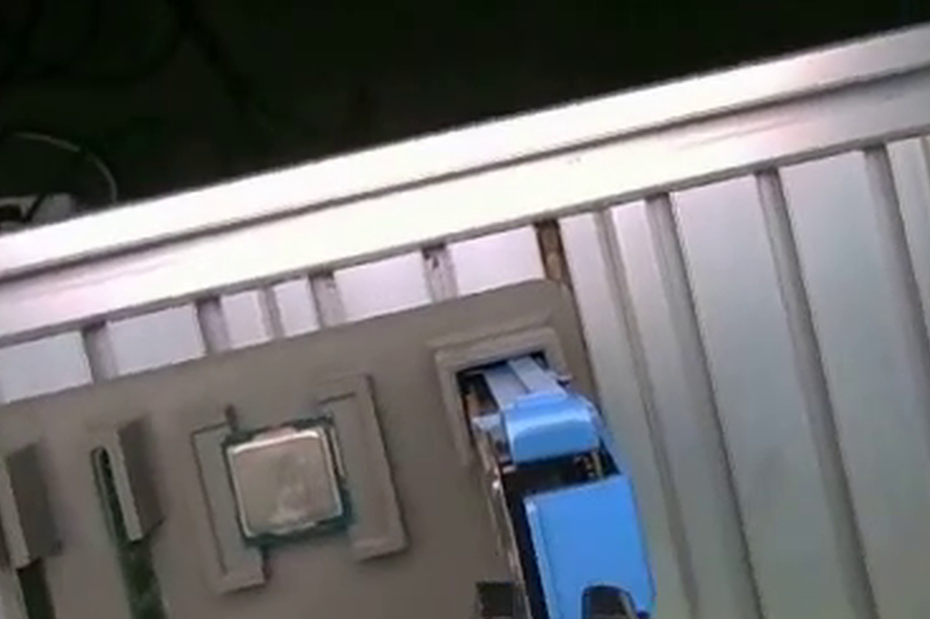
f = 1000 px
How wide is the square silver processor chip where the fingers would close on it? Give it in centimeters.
3.3 cm.
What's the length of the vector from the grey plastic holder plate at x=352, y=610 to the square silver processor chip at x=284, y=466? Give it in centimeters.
5.6 cm.
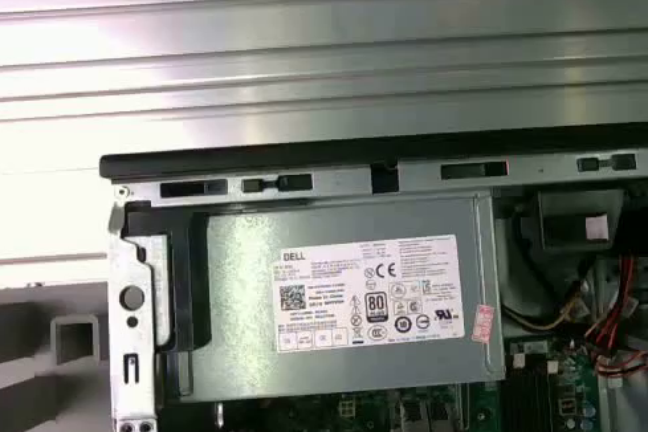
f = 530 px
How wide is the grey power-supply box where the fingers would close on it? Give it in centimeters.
7.7 cm.
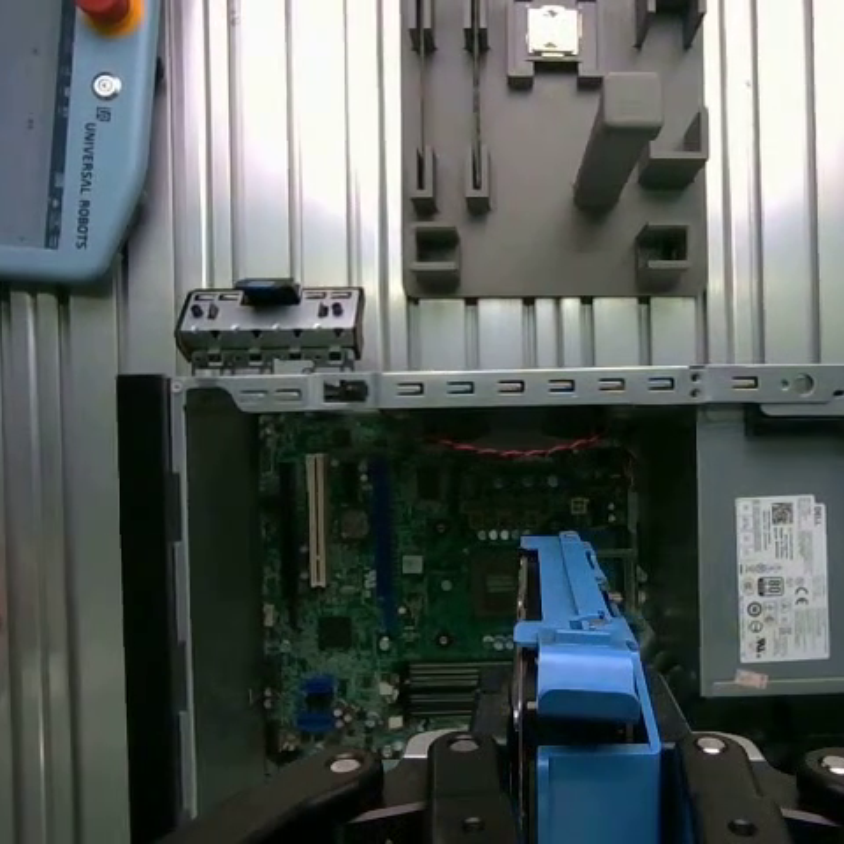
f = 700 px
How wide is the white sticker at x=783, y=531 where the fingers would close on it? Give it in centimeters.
4.2 cm.
